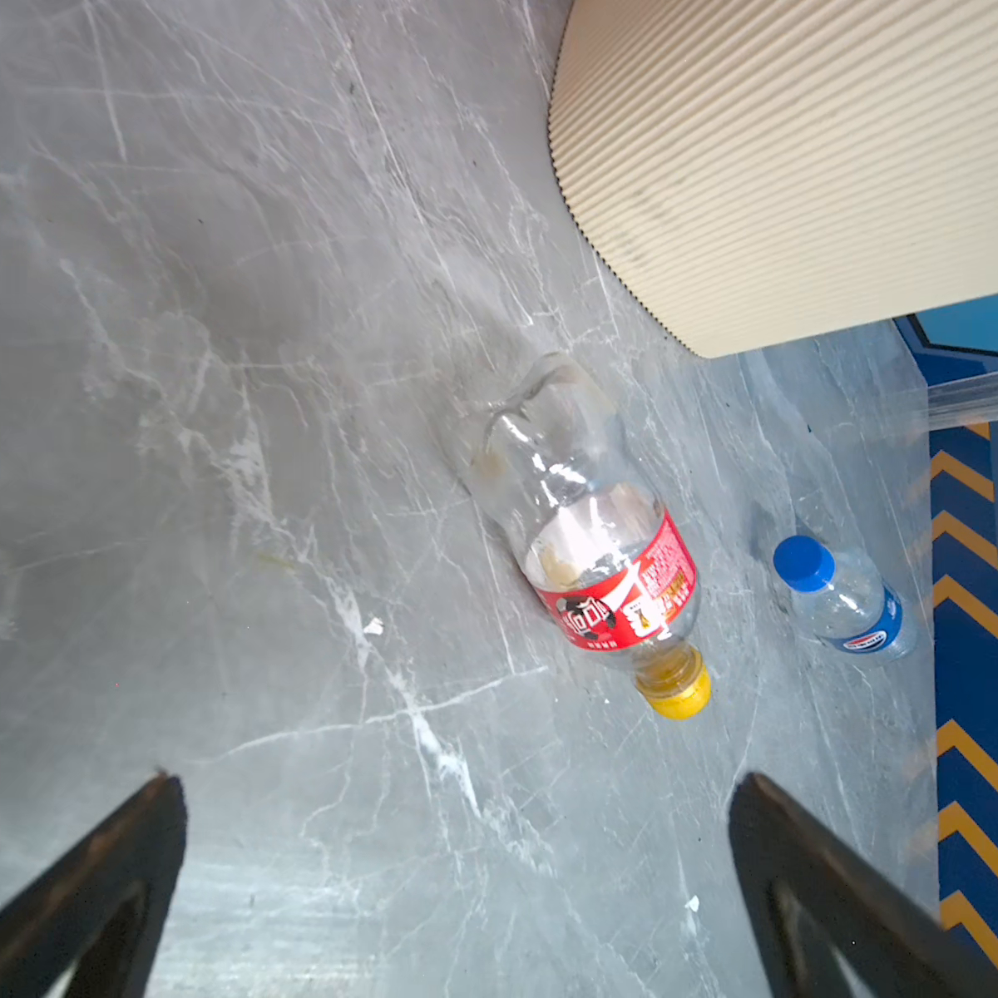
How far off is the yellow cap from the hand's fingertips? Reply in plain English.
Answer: It measures 18.1 cm.
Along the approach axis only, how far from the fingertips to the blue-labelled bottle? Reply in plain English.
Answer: 22.4 cm from the fingertips.
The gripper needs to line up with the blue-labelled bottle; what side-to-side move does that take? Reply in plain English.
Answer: Estimate: 25.3 cm right.
